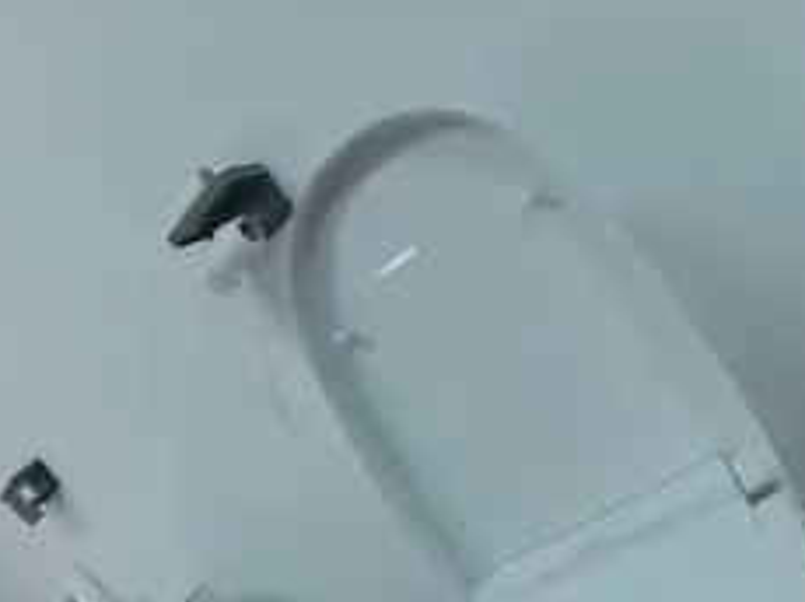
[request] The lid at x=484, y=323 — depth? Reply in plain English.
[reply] Approximately 21.9 in.
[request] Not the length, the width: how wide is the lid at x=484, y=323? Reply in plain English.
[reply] About 14.4 in.
